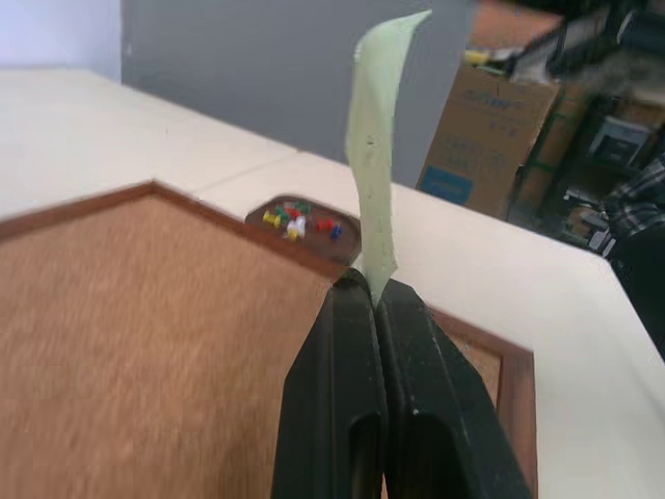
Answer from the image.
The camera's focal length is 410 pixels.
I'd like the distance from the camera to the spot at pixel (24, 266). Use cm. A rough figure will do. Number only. 20
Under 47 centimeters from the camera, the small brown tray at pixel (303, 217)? Yes.
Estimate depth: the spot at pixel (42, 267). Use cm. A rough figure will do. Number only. 20
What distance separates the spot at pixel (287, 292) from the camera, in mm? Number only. 238
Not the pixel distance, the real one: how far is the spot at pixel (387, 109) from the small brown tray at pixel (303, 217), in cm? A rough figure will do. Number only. 25
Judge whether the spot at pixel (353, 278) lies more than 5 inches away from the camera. No.
